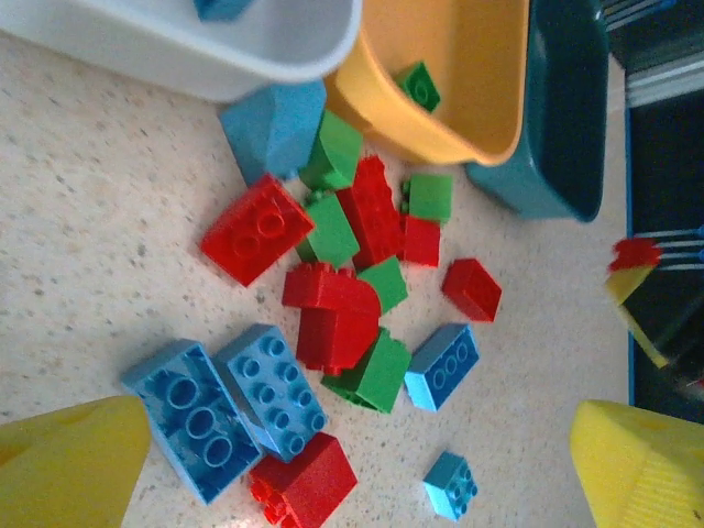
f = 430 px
Turn this photo 90° to the right: does the blue lego located at (448, 354) end up below or above the blue brick located at (201, 435)?
(A) above
(B) below
Answer:
B
If you faced the camera, which of your ears, left or right, would be farther from the blue brick located at (201, 435)?
(A) right
(B) left
Answer:
B
